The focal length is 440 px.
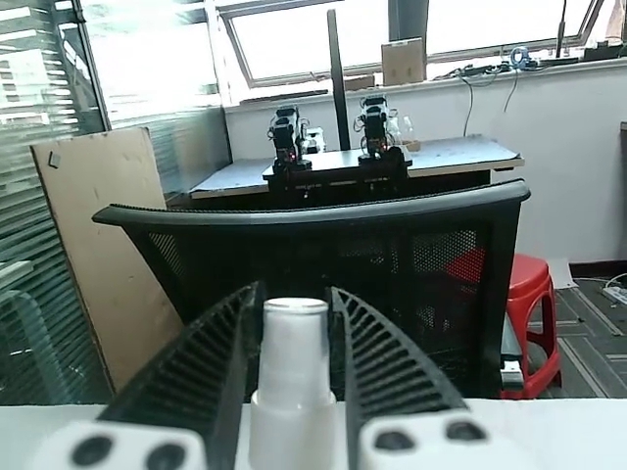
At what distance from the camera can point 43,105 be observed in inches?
34.35

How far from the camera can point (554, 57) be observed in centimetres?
188.6

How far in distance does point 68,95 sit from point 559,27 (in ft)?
6.167

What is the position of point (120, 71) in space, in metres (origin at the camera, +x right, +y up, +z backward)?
(-0.474, 0.398, -1.127)

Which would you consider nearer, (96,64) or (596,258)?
(96,64)

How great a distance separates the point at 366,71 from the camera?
80.15 inches

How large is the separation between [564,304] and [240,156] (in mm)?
1530

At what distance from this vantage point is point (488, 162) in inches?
54.53

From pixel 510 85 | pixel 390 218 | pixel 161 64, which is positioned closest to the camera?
pixel 390 218

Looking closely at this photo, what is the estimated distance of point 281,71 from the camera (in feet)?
6.853

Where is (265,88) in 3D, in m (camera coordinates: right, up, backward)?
(-0.200, 0.673, -2.122)

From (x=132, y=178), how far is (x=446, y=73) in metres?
1.453

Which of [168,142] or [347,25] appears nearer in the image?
[168,142]

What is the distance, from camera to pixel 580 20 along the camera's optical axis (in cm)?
183.1

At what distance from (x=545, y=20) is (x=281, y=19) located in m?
1.119

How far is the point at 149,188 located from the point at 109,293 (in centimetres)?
30.1

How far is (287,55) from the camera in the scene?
6.761 ft

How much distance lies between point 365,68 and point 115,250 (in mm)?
1494

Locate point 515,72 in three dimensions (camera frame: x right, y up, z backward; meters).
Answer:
(0.836, 0.631, -1.797)

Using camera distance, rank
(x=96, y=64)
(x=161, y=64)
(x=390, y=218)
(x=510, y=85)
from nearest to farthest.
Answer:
(x=390, y=218), (x=96, y=64), (x=161, y=64), (x=510, y=85)

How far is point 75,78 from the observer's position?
97.0 cm

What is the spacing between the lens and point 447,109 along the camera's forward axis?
1.878 m

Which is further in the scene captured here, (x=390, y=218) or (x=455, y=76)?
(x=455, y=76)
